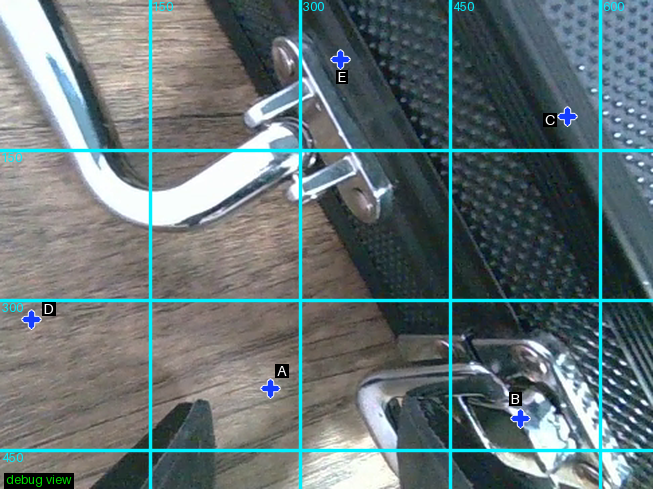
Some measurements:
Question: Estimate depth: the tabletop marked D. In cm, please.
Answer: 8.9 cm

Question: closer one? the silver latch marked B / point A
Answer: The silver latch marked B

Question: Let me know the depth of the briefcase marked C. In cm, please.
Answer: 6.3 cm

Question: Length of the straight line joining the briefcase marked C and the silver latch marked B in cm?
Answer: 4.4 cm

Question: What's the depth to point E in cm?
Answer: 8.3 cm

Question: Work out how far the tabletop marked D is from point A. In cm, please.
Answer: 4.6 cm

